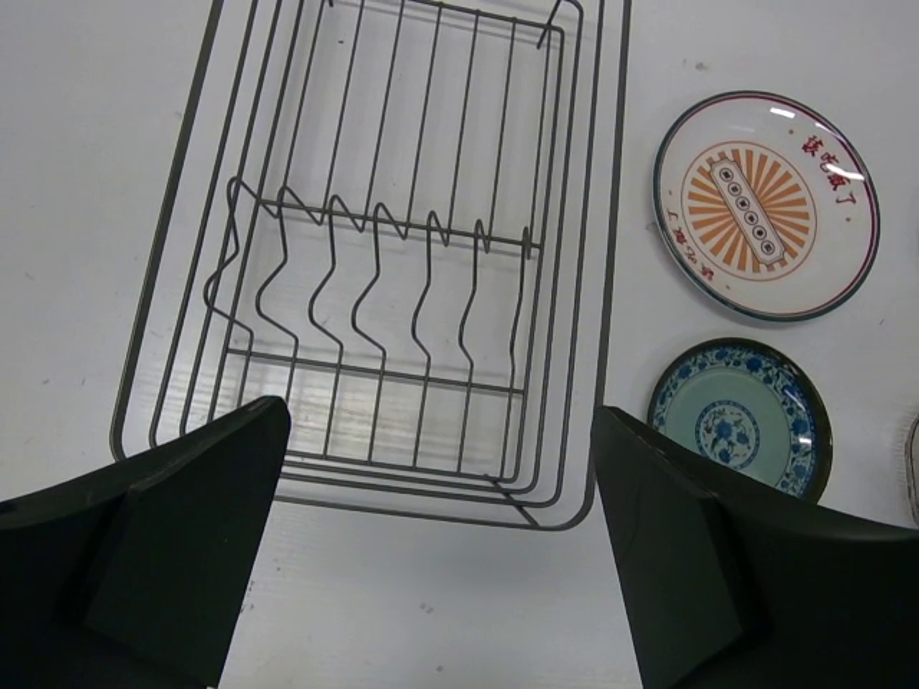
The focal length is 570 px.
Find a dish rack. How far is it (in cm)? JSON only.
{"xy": [368, 259], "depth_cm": 42.0}
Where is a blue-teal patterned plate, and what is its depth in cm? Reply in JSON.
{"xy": [733, 401], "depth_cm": 43.7}
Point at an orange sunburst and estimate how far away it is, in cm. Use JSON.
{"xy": [773, 180], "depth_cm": 48.0}
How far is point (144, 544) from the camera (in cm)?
8.5
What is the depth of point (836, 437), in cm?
44.6
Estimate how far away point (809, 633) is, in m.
0.06
